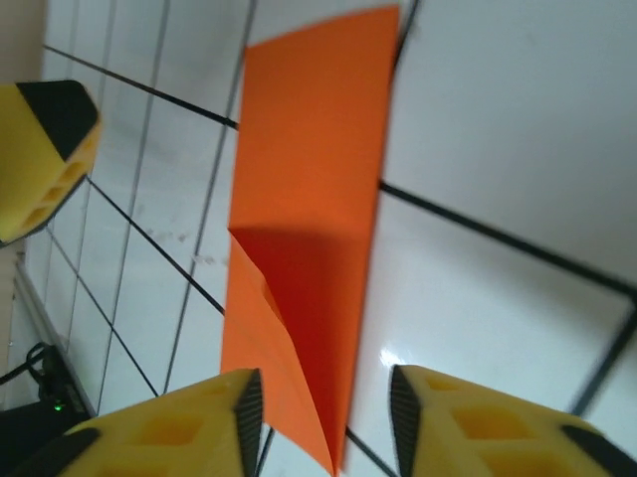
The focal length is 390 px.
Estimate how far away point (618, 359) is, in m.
0.103
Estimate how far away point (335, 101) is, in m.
0.166
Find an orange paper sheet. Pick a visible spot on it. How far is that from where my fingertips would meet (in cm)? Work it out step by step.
Where the fingertips would meet: at (326, 387), depth ≈ 9.3 cm
Orange paper sheet: at (315, 106), depth ≈ 17.4 cm
Ahead = object depth − fingertip depth = 17.4 − 9.3 = 8.1 cm
Right of the fingertips ≈ -0.3 cm
Down from the fingertips ≈ -9.5 cm
Straight-line distance = √(ahead² + right² + down²) = √(8.1² + (-0.3)² + (-9.5)²) = 12.5 cm
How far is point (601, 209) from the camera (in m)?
0.105
